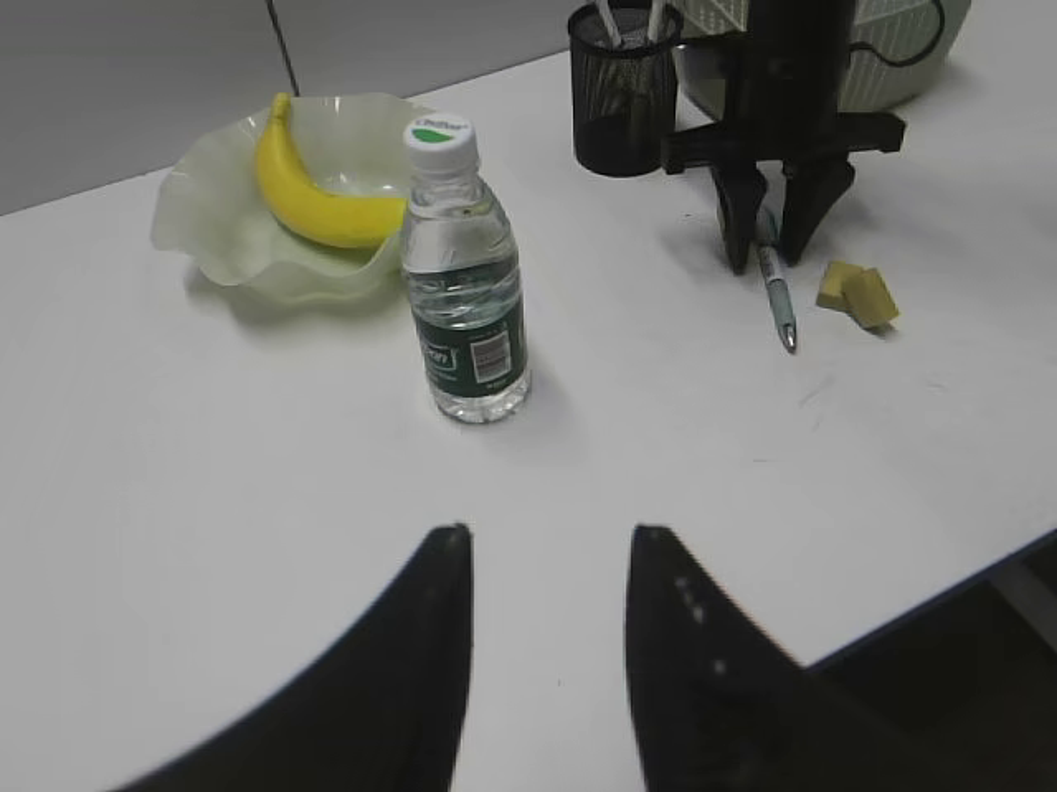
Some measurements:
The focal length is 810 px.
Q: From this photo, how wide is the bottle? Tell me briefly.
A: It measures about 0.054 m.
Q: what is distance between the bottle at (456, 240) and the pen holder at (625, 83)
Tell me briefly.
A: Around 0.253 m, point to point.
